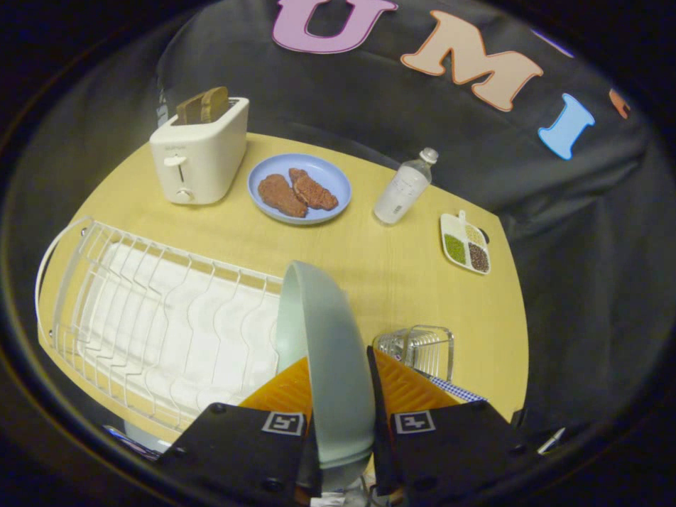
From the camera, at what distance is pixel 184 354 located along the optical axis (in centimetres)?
22.8

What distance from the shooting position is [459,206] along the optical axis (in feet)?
1.969

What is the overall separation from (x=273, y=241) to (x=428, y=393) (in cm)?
34.0

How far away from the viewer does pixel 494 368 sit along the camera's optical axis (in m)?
0.357

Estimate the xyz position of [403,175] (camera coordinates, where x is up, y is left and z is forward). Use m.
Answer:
(0.155, -0.110, 0.366)

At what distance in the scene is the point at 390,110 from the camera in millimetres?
545

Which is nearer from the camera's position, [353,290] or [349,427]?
[349,427]

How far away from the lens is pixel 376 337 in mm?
328

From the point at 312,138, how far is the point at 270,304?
658mm

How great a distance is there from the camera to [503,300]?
0.471 meters

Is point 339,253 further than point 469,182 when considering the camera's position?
No

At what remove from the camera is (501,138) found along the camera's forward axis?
48.4cm

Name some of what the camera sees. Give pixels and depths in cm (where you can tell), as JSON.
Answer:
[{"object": "pale green plate", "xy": [329, 339], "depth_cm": 9.5}, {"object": "white toaster", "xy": [200, 150], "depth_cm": 27.0}, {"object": "blue plate", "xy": [320, 173], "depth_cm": 48.1}, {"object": "clear bottle", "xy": [404, 188]}, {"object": "small wire basket", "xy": [420, 350]}, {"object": "wooden table", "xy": [381, 260], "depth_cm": 41.5}]

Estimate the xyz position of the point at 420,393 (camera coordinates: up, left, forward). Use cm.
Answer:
(-7.0, -3.5, 7.9)

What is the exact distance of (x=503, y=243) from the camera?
59.6cm

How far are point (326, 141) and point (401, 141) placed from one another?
0.817ft

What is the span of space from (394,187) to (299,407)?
0.395m

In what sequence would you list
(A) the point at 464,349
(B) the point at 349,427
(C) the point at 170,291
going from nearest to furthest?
(B) the point at 349,427
(C) the point at 170,291
(A) the point at 464,349
